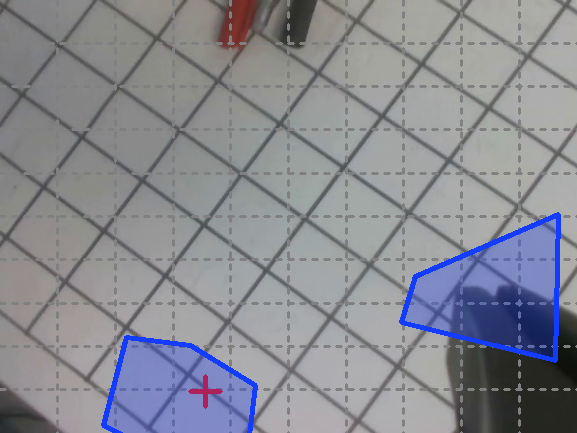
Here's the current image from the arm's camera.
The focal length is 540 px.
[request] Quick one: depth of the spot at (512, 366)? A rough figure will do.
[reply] I'd estimate 8 cm.
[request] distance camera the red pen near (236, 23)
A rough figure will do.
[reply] Roughly 35 cm from the viewpoint.
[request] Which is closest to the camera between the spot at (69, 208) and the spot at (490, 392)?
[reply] The spot at (490, 392) is closer.
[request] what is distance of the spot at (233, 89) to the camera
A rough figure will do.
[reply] Roughly 35 cm.
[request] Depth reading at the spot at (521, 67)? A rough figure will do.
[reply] Roughly 34 cm.
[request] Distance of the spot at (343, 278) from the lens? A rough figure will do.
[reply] The spot at (343, 278) sits about 34 cm away.
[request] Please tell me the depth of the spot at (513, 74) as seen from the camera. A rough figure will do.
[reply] Approximately 34 cm.
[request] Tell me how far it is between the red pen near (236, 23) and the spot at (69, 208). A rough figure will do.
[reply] Around 16 cm.
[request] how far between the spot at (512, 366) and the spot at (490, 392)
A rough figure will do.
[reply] That's roughly 1 cm.
